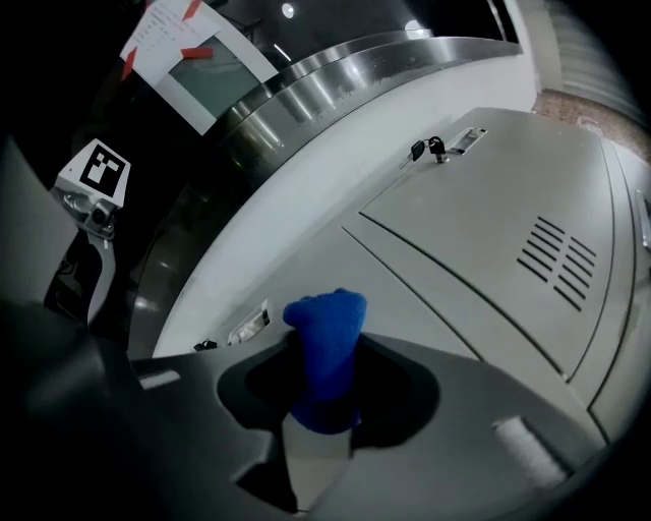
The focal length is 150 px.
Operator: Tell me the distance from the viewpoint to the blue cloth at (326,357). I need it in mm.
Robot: It's 75 millimeters away.
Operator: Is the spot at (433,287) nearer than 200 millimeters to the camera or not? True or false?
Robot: True
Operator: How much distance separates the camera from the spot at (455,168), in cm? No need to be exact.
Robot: It's 14 centimeters away.
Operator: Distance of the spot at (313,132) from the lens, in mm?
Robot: Roughly 167 millimeters from the viewpoint.
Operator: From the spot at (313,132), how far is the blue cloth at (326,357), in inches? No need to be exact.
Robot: Looks like 9 inches.
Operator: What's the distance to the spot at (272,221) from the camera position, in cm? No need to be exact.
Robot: 25 centimeters from the camera.
